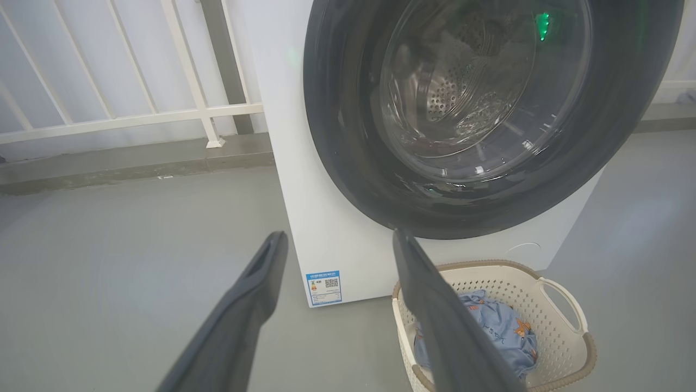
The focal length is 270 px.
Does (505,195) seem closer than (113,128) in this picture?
Yes

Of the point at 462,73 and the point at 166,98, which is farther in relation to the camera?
the point at 166,98

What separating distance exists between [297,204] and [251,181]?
67.7 centimetres

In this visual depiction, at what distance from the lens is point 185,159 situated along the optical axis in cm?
103.5

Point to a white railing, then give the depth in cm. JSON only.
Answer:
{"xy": [136, 115], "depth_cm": 101.8}

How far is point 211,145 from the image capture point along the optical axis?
110.9cm

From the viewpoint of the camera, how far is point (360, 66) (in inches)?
12.63

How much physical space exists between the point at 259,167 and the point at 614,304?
115.4cm

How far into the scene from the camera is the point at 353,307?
1.997 feet

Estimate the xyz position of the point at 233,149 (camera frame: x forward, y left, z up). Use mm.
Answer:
(1089, 455, 161)

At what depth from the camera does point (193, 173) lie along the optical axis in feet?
3.56

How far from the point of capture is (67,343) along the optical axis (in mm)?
551

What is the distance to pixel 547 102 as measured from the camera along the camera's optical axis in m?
0.42

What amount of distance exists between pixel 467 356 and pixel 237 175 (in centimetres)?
113.2

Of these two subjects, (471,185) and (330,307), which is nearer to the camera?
(471,185)

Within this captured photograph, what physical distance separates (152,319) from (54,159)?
1.04 metres

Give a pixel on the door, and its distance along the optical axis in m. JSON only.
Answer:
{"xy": [348, 164], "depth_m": 0.374}

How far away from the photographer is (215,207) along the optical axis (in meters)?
0.92

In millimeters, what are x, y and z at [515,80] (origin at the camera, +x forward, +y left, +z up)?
(421, -265, 171)
